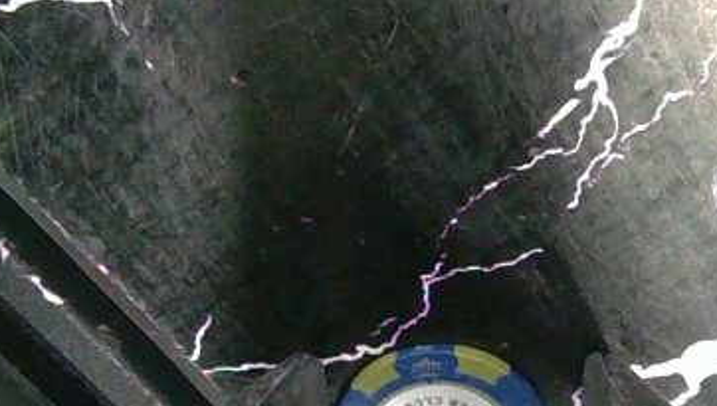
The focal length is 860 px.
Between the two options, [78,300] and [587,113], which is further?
[78,300]

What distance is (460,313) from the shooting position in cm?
14.6

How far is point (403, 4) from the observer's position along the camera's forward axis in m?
0.13

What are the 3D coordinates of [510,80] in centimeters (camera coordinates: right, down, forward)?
(2.3, -1.9, 13.0)

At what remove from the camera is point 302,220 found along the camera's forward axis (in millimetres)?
145

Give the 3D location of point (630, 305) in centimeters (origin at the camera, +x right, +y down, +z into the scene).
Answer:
(4.6, 1.7, 14.0)

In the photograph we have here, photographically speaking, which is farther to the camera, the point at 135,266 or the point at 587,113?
the point at 135,266

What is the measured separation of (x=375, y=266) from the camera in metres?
0.14

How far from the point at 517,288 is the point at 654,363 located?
0.03 metres

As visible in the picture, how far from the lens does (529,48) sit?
128 millimetres

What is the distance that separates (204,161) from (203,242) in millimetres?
14

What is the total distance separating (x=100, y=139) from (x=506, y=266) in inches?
2.69

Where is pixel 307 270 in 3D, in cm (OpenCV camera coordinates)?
(-0.8, 1.2, 14.8)

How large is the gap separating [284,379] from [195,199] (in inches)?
1.38

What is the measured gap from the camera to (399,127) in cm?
13.6

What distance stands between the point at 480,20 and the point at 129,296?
0.08 meters

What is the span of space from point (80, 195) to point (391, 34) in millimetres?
59

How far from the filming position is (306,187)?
142 mm

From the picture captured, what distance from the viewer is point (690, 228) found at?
0.437ft

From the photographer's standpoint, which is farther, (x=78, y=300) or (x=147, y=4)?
(x=78, y=300)

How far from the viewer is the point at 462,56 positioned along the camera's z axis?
0.428 ft
